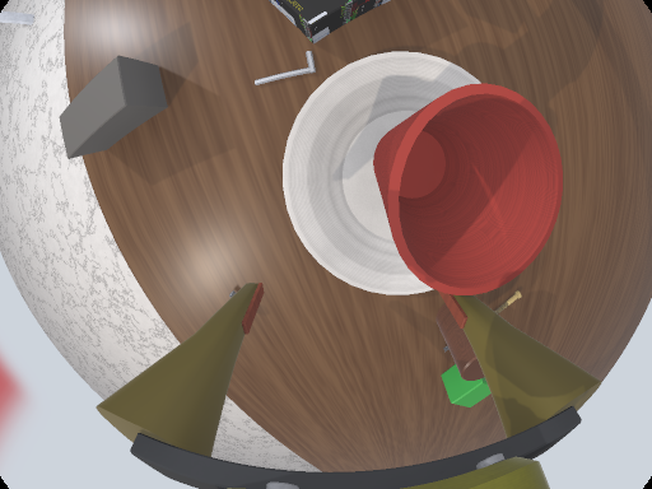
**Question:** If you measured from the camera, would the cup near (470, 187) or the surface at (371, 387) be closer? Use a full sentence.
**Answer:** Comparing the cup near (470, 187) and the surface at (371, 387), the smaller distance from the camera belongs to the cup near (470, 187).

**Question:** Could you estimate how far the bolt near (508, 301) is from the camera? [centimetres] Use a full sentence.
**Answer:** Seen from the camera, the bolt near (508, 301) lies at a depth of 18.5 centimetres.

**Question:** Tell me the distance from the camera to the plate near (344, 166). [centimetres] Use a full sentence.
**Answer:** The range from the camera to the plate near (344, 166) is 14.2 centimetres.

